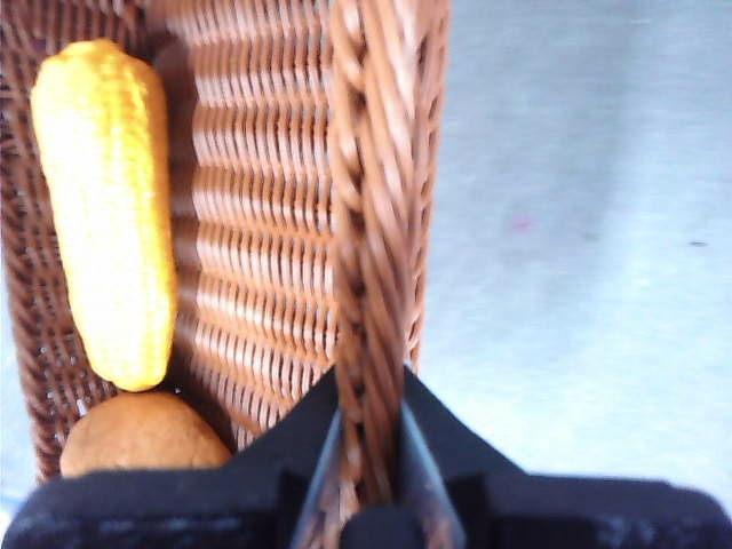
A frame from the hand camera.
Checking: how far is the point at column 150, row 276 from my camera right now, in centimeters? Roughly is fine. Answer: I'd estimate 21 centimeters.
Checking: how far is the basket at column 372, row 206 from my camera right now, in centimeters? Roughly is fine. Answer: I'd estimate 10 centimeters.
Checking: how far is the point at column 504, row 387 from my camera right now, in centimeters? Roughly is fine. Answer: I'd estimate 32 centimeters.
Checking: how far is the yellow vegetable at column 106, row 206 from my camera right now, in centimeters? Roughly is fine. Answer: I'd estimate 20 centimeters.
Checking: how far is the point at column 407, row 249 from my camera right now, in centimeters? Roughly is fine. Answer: I'd estimate 10 centimeters.
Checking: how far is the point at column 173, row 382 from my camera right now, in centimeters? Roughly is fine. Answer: I'd estimate 24 centimeters.
